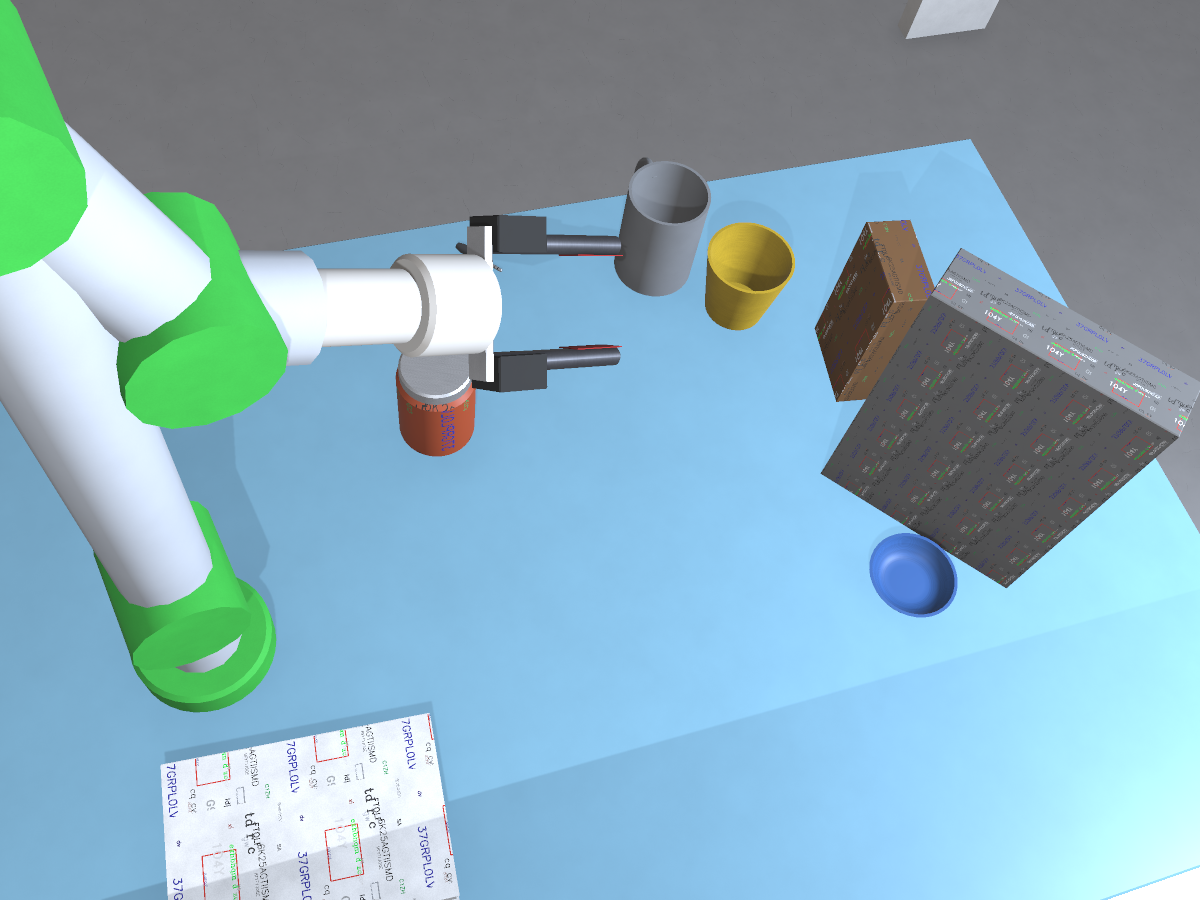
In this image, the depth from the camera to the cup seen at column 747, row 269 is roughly 47.3 in.
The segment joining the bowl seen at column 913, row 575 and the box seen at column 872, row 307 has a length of 10.0 in.
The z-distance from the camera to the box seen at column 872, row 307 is 41.7 in.
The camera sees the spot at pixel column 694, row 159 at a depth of 83.8 in.
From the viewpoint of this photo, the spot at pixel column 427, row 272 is 27.1 in away.
